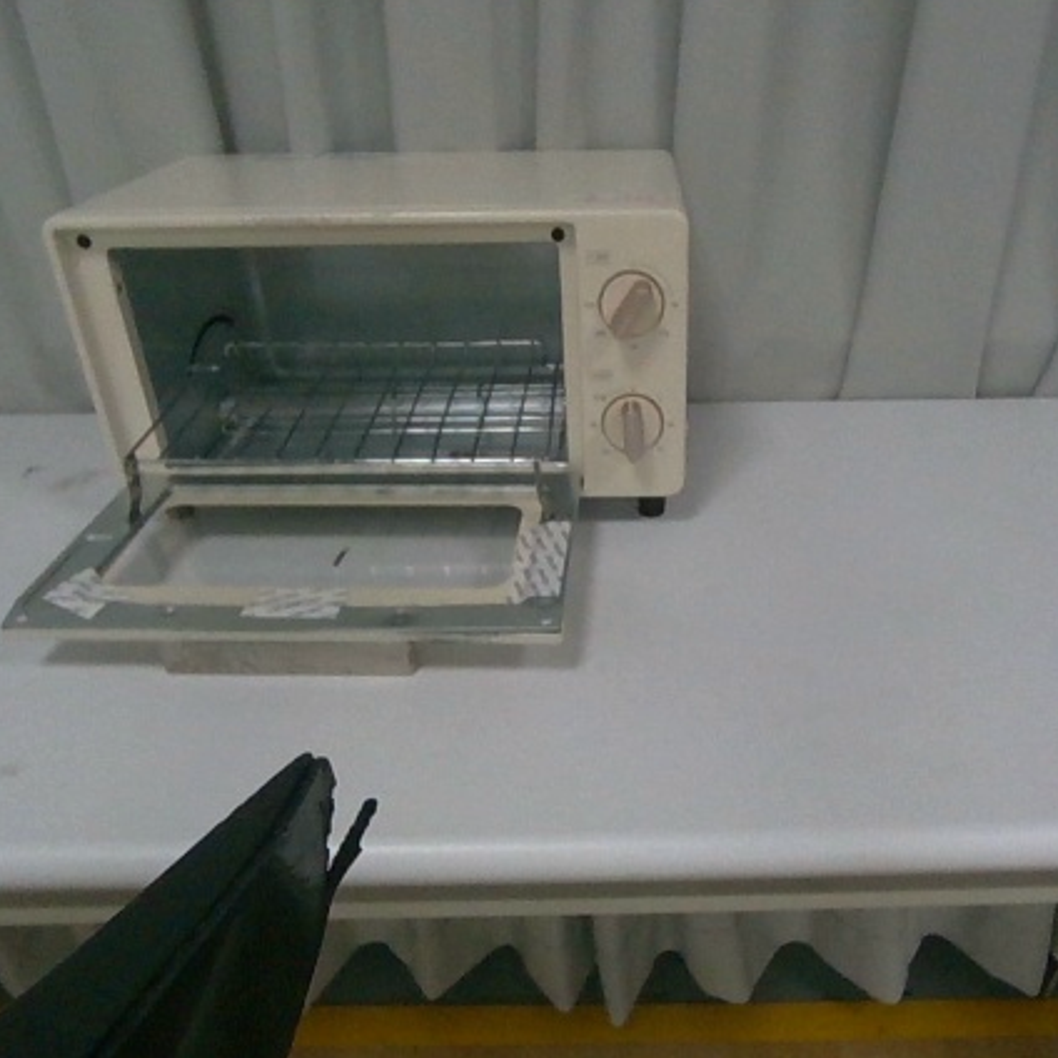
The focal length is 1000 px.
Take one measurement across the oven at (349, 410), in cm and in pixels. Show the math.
True size ≈ 35.4 cm
Opposite edges: (98, 410), (684, 410)
Size in pixels = 684 - 98 = 586 px
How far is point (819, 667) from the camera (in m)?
0.534
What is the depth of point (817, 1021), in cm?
108.7
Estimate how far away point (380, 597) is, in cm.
52.7
